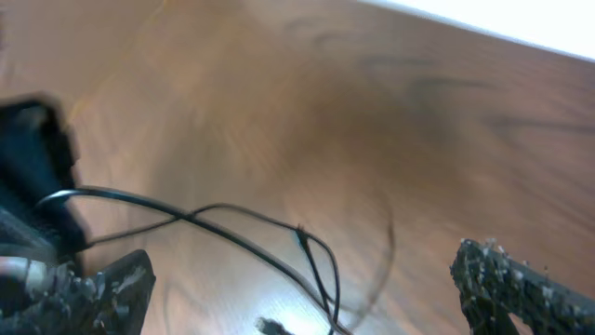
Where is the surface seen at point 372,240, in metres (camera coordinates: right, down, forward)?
(0.092, 0.088, 0.355)

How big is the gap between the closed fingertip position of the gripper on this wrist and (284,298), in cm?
31.6

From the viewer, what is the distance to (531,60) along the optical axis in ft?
1.13

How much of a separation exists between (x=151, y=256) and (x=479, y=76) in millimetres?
567

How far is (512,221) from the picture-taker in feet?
0.98

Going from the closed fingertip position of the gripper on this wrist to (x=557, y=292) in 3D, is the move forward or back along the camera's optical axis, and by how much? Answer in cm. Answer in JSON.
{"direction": "back", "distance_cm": 3.5}

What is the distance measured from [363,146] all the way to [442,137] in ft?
0.32

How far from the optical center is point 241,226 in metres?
0.45

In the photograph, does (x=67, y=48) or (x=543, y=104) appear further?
(x=67, y=48)

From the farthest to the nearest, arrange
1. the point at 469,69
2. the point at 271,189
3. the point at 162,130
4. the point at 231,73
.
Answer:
1. the point at 162,130
2. the point at 231,73
3. the point at 271,189
4. the point at 469,69

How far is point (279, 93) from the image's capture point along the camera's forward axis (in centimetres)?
51.8

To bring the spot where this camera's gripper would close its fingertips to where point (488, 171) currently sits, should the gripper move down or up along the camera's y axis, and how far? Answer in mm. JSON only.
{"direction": "up", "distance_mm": 29}

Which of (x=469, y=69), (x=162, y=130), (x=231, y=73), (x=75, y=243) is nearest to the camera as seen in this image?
(x=75, y=243)

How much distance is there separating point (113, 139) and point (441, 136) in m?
0.72

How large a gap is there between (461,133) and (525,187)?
86 millimetres

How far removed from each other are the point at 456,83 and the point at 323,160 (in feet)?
0.64

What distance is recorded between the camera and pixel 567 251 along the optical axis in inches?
10.64

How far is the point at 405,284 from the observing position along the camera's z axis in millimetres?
322

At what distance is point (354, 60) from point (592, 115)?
0.941 feet

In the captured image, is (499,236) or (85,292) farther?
(499,236)

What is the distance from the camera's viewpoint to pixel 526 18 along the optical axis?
331mm

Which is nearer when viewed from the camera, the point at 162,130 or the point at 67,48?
the point at 162,130

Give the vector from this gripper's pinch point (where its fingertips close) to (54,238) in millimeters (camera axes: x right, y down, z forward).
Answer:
(-115, 0, 48)

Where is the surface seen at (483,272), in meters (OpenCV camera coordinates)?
(0.048, 0.027, 0.076)

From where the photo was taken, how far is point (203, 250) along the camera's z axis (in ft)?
1.55

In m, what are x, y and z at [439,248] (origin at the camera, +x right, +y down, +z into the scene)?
(0.154, 0.088, 0.319)

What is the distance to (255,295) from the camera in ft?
1.32
